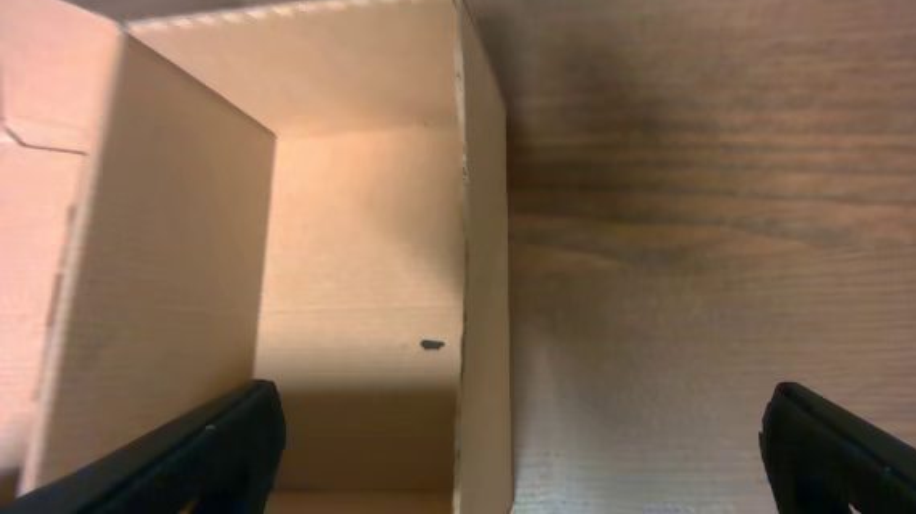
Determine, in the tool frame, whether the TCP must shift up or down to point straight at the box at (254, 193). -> down
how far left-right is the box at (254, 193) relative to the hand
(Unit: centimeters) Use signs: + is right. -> -13.7
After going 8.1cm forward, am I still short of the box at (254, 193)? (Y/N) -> Y
